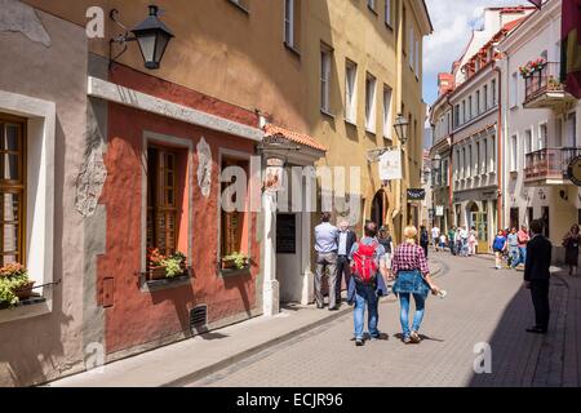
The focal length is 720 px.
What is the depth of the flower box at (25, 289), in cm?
682.0
